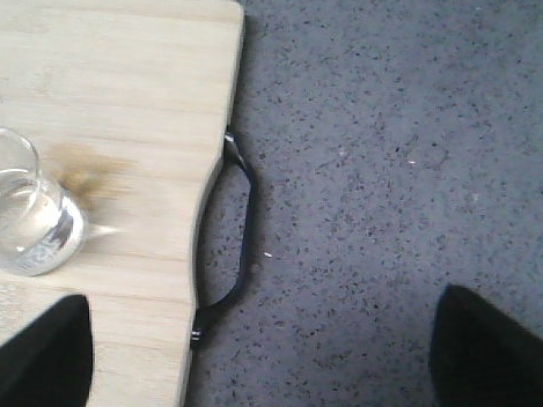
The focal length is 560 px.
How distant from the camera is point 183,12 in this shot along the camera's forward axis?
0.32 metres

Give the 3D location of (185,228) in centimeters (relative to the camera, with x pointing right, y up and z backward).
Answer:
(-4.1, -1.2, -27.0)

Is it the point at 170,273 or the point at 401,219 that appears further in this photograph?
the point at 401,219

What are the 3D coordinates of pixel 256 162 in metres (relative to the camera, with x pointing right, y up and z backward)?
(-0.008, 0.022, -0.304)

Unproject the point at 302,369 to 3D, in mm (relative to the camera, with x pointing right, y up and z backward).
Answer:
(14, -76, -263)

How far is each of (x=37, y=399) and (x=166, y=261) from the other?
0.18m

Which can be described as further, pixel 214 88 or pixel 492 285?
pixel 214 88

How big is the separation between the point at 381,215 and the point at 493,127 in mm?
83

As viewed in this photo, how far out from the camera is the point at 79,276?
0.26 m

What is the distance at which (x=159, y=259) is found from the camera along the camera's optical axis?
264mm

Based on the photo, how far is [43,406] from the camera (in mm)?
90

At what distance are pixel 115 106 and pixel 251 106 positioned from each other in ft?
0.24

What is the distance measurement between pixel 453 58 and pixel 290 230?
0.14 metres

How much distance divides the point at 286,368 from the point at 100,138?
0.15 meters

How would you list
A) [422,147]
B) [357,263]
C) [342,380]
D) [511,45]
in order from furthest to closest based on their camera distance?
[511,45] > [422,147] > [357,263] > [342,380]

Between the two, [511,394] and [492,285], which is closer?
[511,394]

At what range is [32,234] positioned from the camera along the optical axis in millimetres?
239

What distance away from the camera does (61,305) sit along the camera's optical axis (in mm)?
105

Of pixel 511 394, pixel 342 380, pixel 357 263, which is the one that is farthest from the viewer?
pixel 357 263

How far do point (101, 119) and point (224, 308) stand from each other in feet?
0.39

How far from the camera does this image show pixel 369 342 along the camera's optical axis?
26.8 cm

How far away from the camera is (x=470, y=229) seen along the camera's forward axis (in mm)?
289

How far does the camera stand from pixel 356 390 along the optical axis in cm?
26.0
